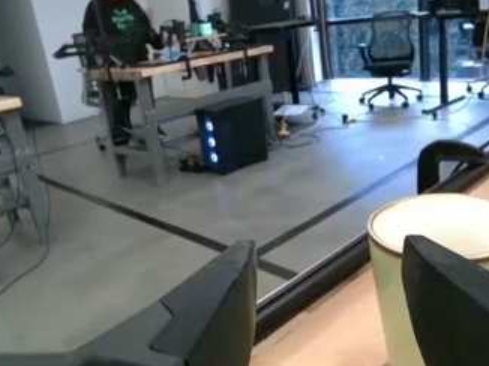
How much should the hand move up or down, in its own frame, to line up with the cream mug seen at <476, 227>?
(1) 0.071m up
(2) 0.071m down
(2) 0.071m down
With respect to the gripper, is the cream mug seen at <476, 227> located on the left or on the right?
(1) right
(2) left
(1) right
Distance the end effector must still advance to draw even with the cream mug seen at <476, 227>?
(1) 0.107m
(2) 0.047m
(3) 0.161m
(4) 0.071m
(3) 0.161m
